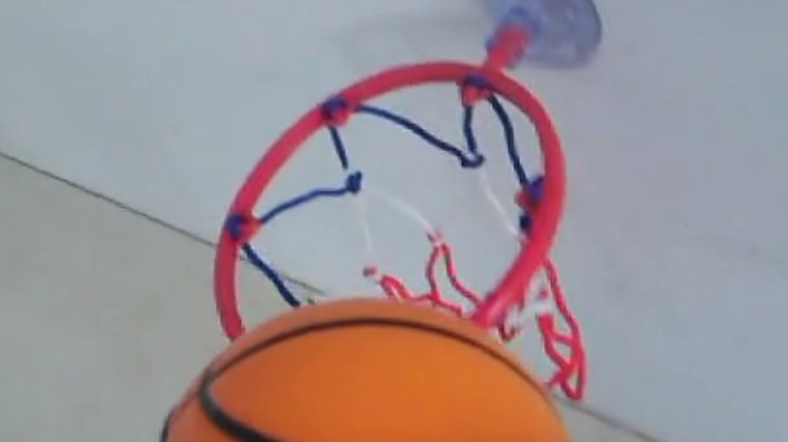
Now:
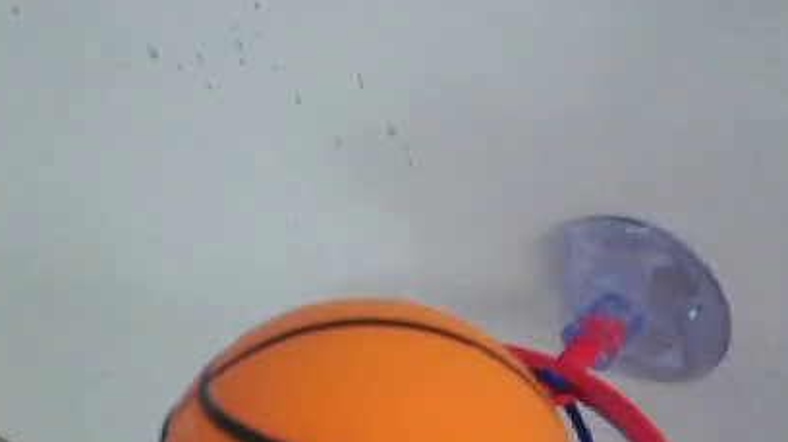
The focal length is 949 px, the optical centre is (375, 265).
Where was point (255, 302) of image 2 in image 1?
[280, 55]
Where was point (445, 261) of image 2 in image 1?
[405, 0]
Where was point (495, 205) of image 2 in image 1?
out of view
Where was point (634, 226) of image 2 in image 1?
out of view
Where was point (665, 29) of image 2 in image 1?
out of view
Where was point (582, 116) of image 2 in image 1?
out of view
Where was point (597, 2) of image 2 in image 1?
out of view
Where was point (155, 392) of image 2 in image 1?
[226, 142]
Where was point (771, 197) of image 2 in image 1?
out of view
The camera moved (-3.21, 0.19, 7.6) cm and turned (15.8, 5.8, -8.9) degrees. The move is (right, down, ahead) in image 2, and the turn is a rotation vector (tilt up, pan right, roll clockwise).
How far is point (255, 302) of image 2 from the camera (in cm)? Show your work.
Match in image 1: (280, 55)
Lens distortion: small
Corrected for the turn = (280, 55) rotated by (-15.8, -5.8, 8.9) degrees = (198, 299)
Parallax in x = 198 - 255 = -57 px
Pixels from centre = 198 - 375 = -177 px
Depth = (focal length * move right - pixels from centre * move ahead) / parallax = (949 * (-3.21) - (-177) * 7.6) / (-57) = (-3046.29 - (-1345.2)) / (-57) = -1701.09 / (-57) = 29.8 cm
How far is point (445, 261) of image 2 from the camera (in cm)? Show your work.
Match in image 1: (405, 0)
Lens distortion: small
Corrected for the turn = (405, 0) rotated by (-15.8, -5.8, 8.9) degrees = (329, 268)
Parallax in x = 329 - 445 = -116 px
Pixels from centre = 329 - 375 = -46 px
Depth = (focal length * move right - pixels from centre * move ahead) / parallax = (949 * (-3.21) - (-46) * 7.6) / (-116) = (-3046.29 - (-349.6)) / (-116) = -2696.69 / (-116) = 23.2 cm
